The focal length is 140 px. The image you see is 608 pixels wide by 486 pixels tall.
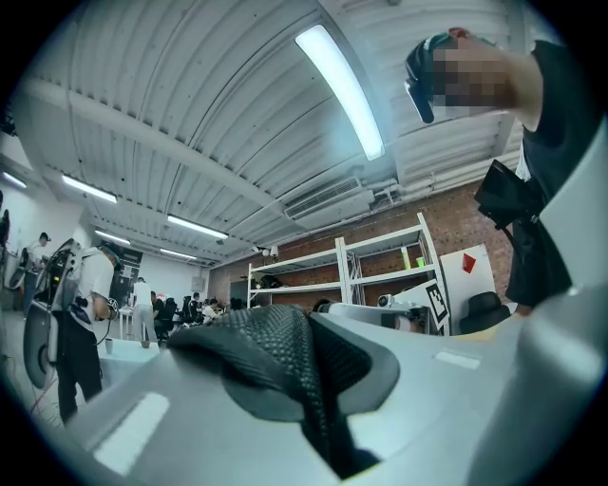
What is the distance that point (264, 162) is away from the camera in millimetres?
1726

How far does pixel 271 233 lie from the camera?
372.7 centimetres

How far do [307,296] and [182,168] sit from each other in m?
2.970

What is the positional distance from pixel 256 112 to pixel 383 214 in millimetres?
2275

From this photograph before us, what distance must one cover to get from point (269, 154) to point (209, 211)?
1851 millimetres

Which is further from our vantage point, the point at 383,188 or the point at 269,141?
the point at 383,188

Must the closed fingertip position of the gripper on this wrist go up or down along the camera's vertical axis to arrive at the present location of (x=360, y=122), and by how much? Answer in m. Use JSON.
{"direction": "up", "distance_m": 1.025}

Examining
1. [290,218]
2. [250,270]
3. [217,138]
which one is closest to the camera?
[217,138]

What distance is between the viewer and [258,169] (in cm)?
182.3

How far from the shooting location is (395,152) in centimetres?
133.5

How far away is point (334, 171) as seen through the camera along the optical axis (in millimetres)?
1894

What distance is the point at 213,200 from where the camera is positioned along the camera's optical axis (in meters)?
2.330

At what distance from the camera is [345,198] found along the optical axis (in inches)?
79.77

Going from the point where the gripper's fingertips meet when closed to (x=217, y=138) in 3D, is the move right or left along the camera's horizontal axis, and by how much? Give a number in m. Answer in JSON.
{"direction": "left", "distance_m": 0.993}

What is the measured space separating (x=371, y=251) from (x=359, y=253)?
185 mm

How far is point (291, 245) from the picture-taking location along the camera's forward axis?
3.270 metres

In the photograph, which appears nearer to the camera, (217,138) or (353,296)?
(217,138)

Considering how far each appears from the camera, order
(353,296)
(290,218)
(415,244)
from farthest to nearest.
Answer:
(290,218) > (353,296) > (415,244)

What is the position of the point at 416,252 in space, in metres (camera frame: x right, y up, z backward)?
(1.595, -0.150, -1.694)

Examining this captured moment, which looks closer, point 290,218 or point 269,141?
point 269,141

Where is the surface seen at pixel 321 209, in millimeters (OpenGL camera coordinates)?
(307, 531, -2252)

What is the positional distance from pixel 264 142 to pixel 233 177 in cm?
68.2

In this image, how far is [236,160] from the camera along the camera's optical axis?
1645mm

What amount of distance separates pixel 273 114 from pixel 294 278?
270.3 cm

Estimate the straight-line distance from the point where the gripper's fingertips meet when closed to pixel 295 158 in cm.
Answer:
194.5

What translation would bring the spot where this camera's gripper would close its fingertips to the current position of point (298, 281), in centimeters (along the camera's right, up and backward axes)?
(-8.2, -73.7, -271.1)

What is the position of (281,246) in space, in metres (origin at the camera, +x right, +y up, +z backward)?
(-0.506, -0.099, -3.461)
